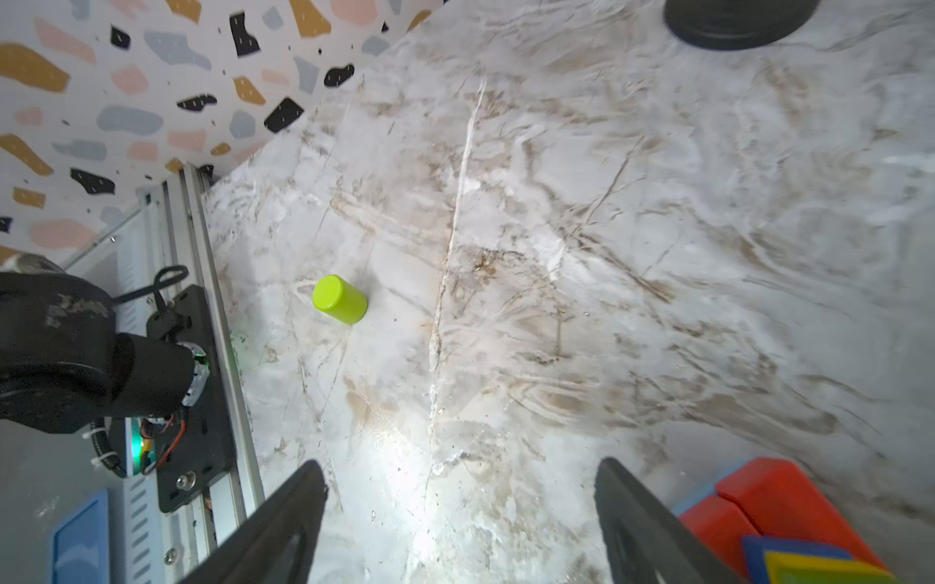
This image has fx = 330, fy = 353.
If someone accidentally deleted half the image and the tower vanished, which half went, left or right? Answer: right
Calling sorted(objects, key=lambda o: o.y) on pixel coordinates with y pointing down, which is first, the lime cylinder located at column 339, row 300 or the tower? Answer: the lime cylinder
Suppose the image were accidentally flipped horizontally. Would the tower then show up to the right or left of the lime cylinder located at column 339, row 300? Answer: left
For an observer way out past the lime cylinder located at column 339, row 300 and the tower, facing the camera, which would be the background object, the tower or the lime cylinder located at column 339, row 300? Answer: the tower
